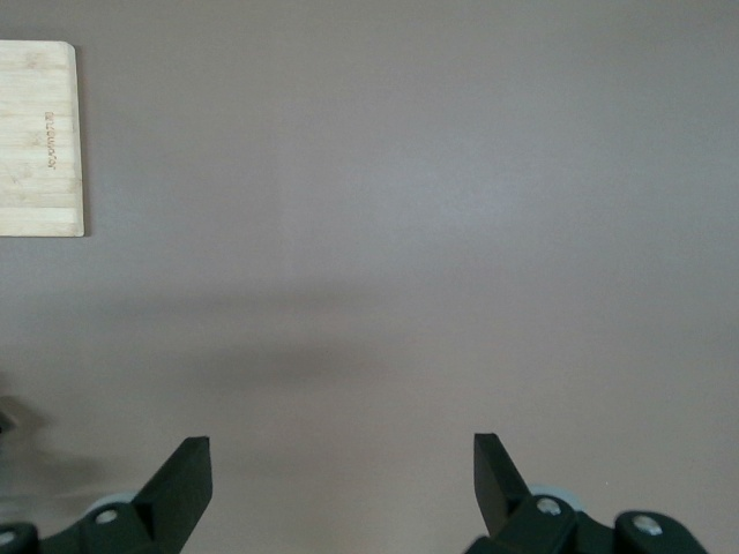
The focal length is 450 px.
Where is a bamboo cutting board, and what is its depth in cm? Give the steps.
Location: (39, 114)
Opposite edges: (42, 42), (42, 236)
Size in pixels = 236 - 42 = 194 px
Real size ≈ 23.9 cm
Depth = focal length · real size / size in pixels = 450 · 23.9 / 194 = 55.4 cm
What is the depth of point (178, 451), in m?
0.14
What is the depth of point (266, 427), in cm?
60.9
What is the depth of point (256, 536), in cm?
62.3
